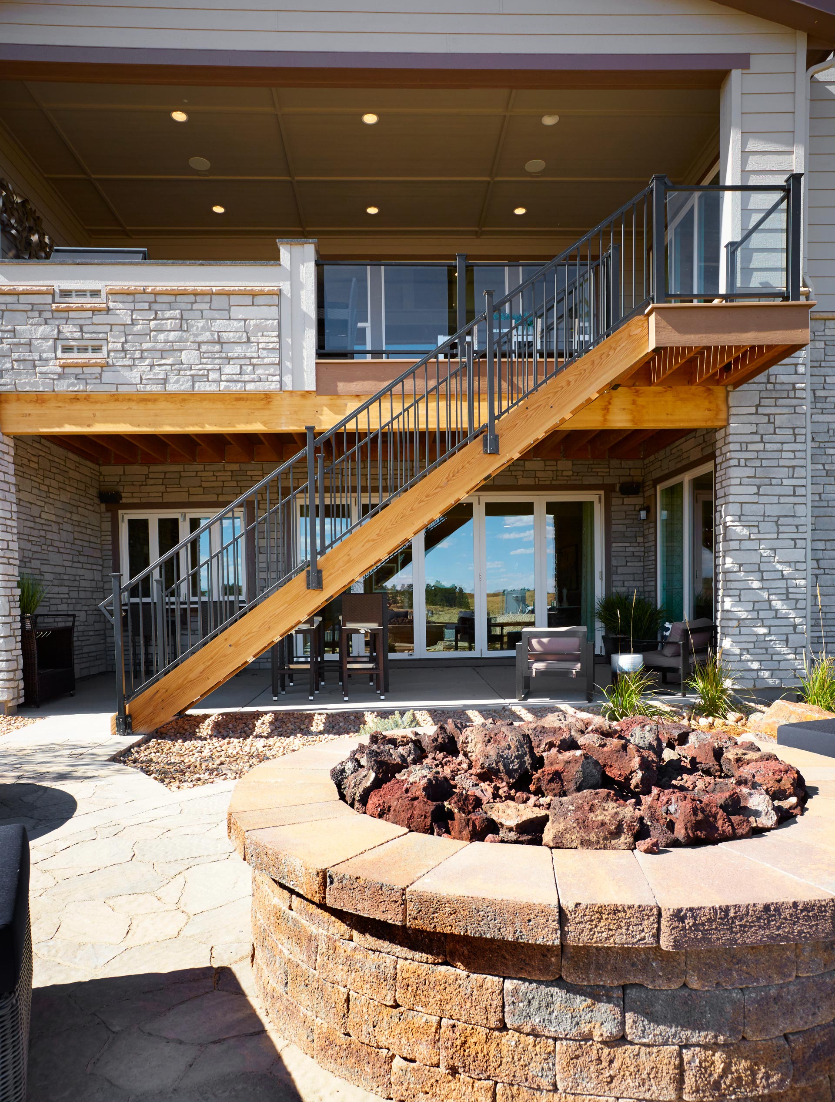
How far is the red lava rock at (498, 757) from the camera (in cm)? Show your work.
Edge pixels: (460, 752), (534, 752)
Actual size ~ 25.3 cm
Size in the image = 534 - 460 = 74 px
Focal length ~ 690 px
Depth = focal length * actual size / size in the image = 690 * 25.3 / 74 = 235.9 cm
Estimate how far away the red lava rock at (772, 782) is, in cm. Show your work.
Edge pixels: (741, 767), (801, 813)
Actual size ~ 24.0 cm
Size in the image = sqrt((801 - 741)**2 + (813 - 767)**2) = 76 px
Depth = focal length * actual size / size in the image = 690 * 24.0 / 76 = 217.9 cm
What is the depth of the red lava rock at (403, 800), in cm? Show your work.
Edge pixels: (372, 791), (446, 818)
Actual size ~ 24.5 cm
Size in the image = sqrt((446 - 372)**2 + (818 - 791)**2) = 79 px
Depth = focal length * actual size / size in the image = 690 * 24.5 / 79 = 214.0 cm
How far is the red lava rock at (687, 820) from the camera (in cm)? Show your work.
Edge pixels: (643, 829), (731, 822)
Actual size ~ 24.1 cm
Size in the image = sqrt((731 - 643)**2 + (829 - 822)**2) = 88 px
Depth = focal length * actual size / size in the image = 690 * 24.1 / 88 = 189.0 cm
